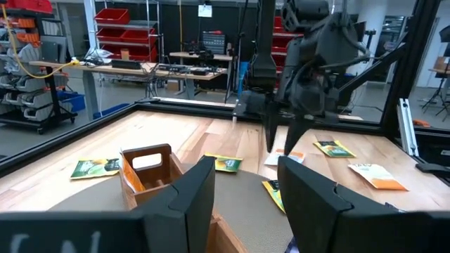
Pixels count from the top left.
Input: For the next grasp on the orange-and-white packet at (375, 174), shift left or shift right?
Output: Confirmed: right.
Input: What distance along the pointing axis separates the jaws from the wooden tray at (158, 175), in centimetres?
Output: Around 19.8 centimetres to go.
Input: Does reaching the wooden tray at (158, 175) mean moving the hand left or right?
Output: That's left.
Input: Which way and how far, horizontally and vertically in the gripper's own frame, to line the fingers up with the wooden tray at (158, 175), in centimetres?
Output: Move the gripper 11.3 centimetres left and 12.6 centimetres down.
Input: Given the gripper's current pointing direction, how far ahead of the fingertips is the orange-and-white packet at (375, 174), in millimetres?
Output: About 265 millimetres along the axis.
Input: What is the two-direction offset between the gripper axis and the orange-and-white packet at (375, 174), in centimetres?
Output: Shift 26.2 centimetres right and 16.5 centimetres down.
